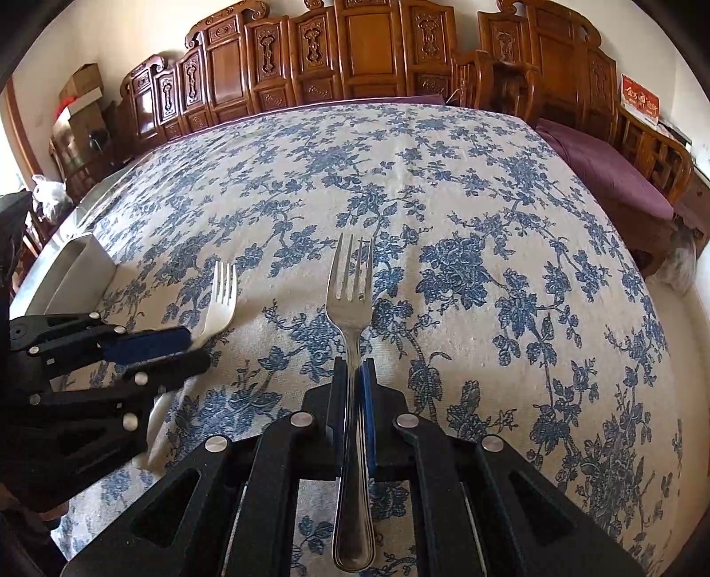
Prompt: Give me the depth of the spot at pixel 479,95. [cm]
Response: 43.8 cm

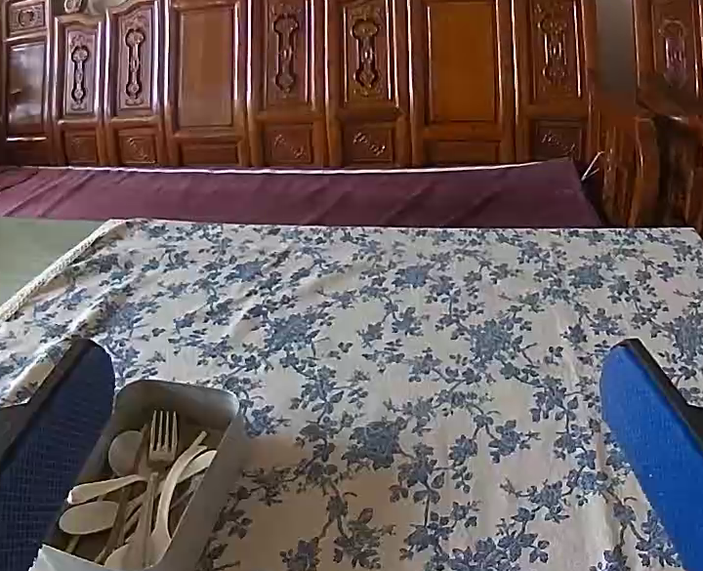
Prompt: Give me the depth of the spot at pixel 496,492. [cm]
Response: 47.4 cm

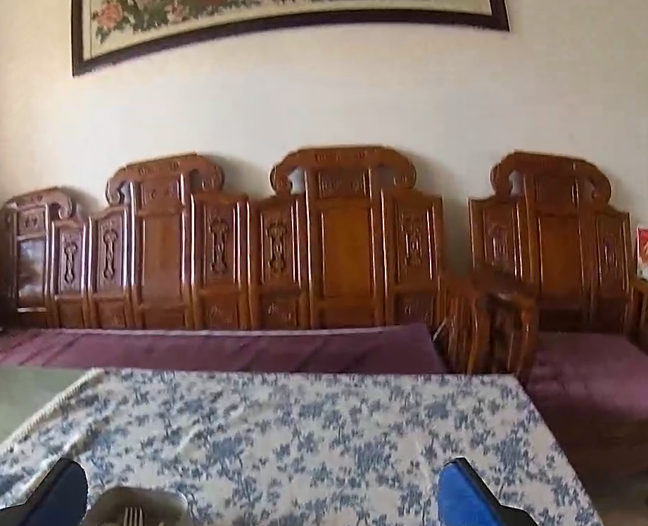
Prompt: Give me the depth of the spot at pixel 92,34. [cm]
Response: 157.0 cm

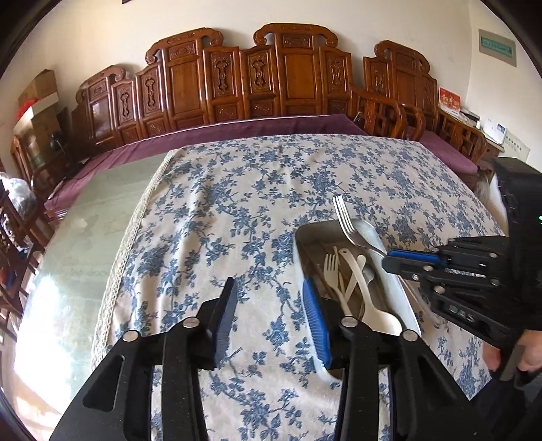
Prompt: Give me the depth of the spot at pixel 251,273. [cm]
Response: 30.4 cm

